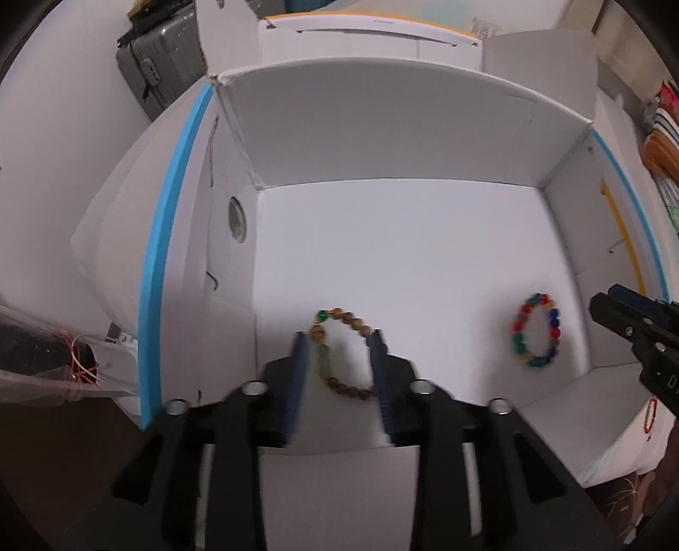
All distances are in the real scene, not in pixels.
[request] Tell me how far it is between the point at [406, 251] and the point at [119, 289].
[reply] 29.2 centimeters
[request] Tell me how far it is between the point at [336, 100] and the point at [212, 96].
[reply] 8.0 centimeters
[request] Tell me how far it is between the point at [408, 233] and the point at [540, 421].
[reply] 21.8 centimeters
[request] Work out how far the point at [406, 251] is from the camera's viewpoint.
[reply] 20.4 centimeters
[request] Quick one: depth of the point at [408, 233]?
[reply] 20.9 centimeters
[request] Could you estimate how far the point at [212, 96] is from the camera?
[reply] 11.1 centimeters
